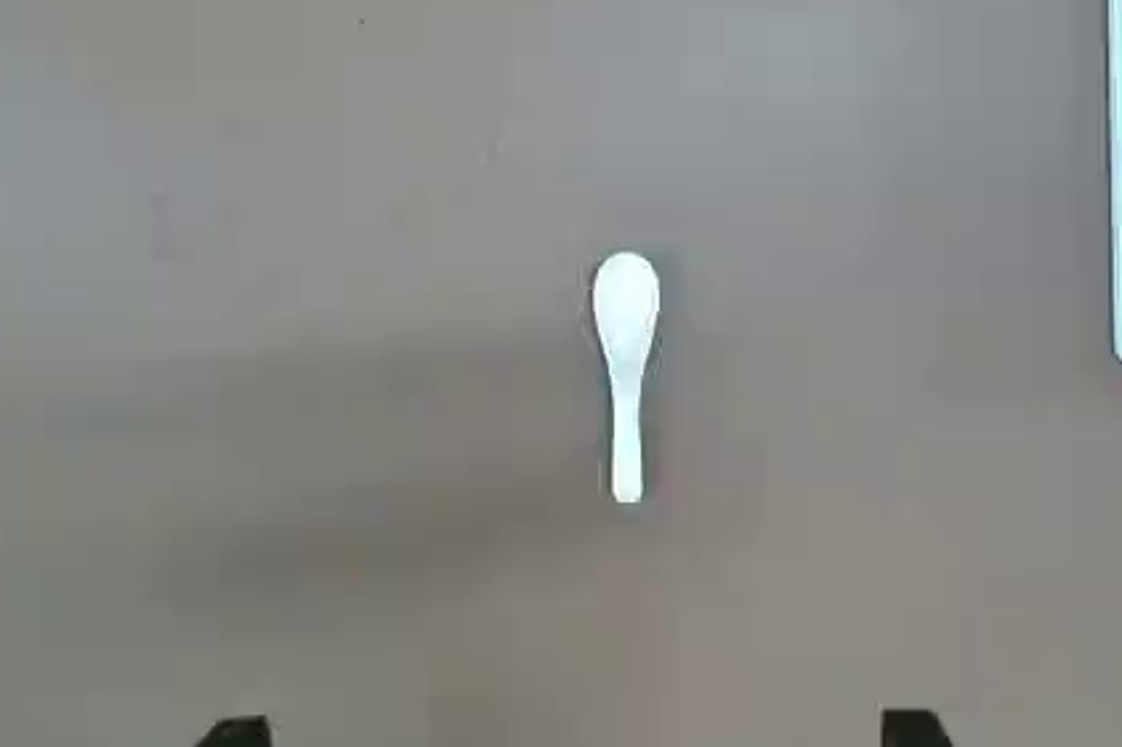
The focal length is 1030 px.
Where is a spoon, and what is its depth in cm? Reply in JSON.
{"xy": [626, 376], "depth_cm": 58.1}
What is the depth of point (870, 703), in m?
0.623
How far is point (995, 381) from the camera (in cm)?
59.0
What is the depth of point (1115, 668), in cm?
61.8
